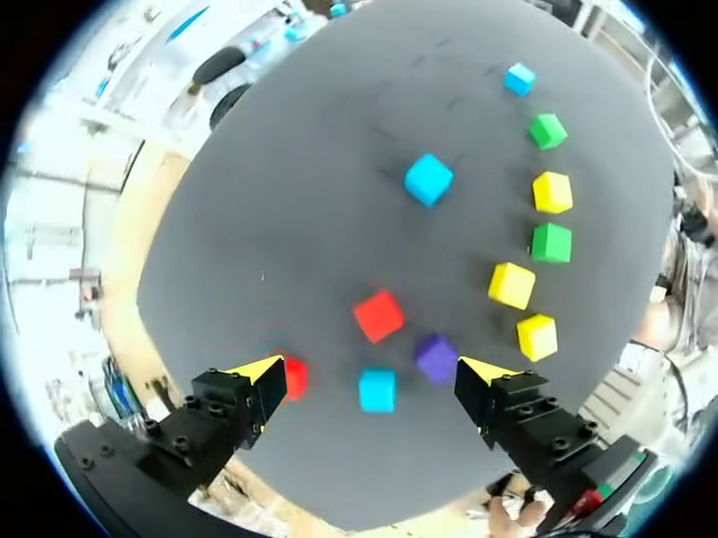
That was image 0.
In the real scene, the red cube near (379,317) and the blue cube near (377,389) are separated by 6.1 cm, point to point.
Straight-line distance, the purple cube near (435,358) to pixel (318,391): 13.9 cm.
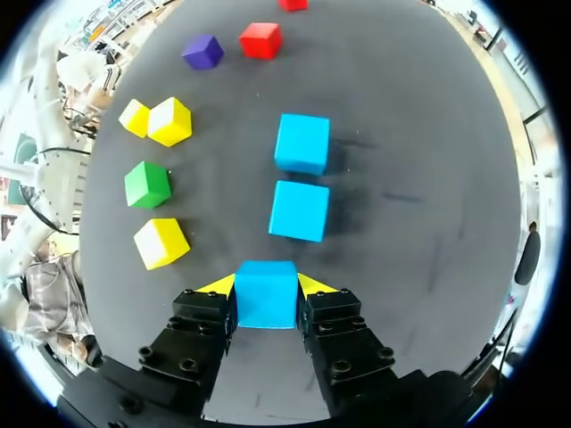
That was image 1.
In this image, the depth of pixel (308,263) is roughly 12.4 cm.
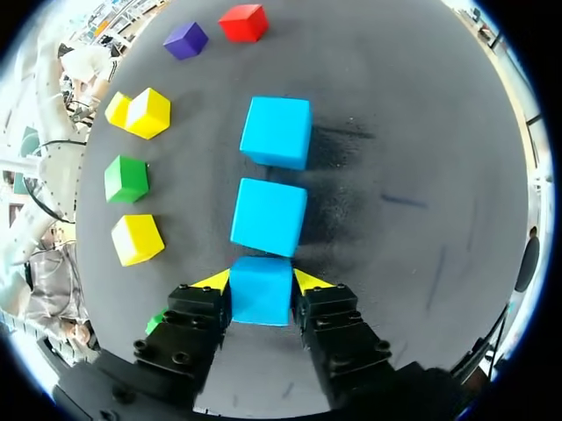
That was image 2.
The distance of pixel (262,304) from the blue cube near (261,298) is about 0.3 cm.
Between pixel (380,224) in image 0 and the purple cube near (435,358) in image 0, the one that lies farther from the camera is pixel (380,224) in image 0.
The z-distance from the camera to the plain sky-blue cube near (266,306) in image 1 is 8.1 cm.
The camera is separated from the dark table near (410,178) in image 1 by 11.3 cm.
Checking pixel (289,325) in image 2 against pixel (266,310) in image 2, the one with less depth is pixel (266,310) in image 2.
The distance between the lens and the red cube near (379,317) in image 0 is 19.3 cm.
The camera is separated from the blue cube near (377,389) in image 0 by 17.8 cm.
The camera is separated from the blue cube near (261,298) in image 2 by 7.9 cm.
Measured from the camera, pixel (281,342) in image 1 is 12.2 cm away.
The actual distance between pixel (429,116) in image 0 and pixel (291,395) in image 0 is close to 33.0 cm.
